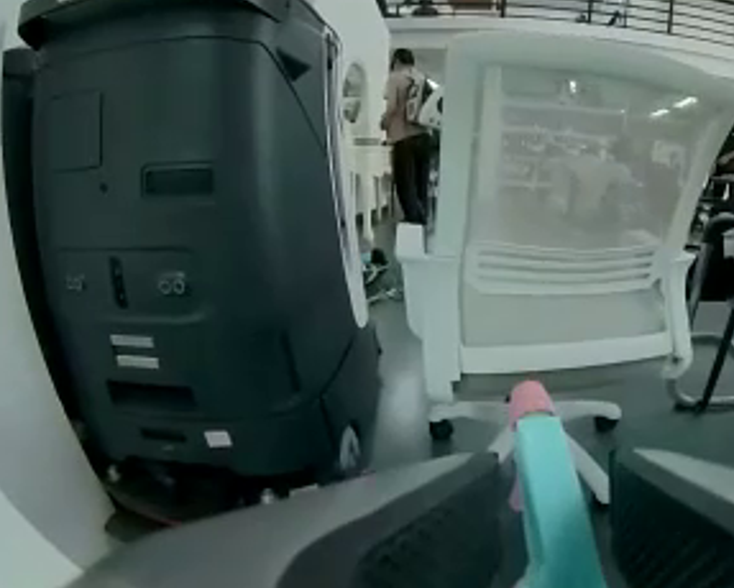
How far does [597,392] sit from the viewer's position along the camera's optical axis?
3.424 ft

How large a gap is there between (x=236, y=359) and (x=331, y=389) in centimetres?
21.4

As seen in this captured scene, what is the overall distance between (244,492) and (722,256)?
148.0 cm

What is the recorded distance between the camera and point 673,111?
1.179ft

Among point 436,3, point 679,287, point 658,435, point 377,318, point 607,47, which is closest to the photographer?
point 607,47

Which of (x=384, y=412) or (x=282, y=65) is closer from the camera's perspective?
(x=282, y=65)

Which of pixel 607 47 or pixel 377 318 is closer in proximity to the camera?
pixel 607 47

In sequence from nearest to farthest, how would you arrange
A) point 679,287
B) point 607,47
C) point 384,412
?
1. point 607,47
2. point 679,287
3. point 384,412

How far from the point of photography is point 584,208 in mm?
485

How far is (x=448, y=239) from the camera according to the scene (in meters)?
0.546

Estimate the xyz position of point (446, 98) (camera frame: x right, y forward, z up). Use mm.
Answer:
(79, 423, 231)

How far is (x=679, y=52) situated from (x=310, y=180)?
17.091 feet

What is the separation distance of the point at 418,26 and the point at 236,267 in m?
4.971

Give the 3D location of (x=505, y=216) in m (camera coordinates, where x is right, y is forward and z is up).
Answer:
(0.187, 0.512, 0.110)

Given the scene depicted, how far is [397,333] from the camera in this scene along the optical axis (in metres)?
1.645

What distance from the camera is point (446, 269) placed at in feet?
1.843

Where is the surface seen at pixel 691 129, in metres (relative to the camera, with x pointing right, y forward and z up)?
(0.433, 0.374, 0.237)

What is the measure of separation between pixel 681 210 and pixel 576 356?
307mm

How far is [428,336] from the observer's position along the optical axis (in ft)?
1.880

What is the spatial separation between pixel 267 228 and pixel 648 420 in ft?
3.489

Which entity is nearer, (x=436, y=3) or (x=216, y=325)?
(x=216, y=325)

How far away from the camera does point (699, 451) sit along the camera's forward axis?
71.8 centimetres

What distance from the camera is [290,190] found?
2.331 feet
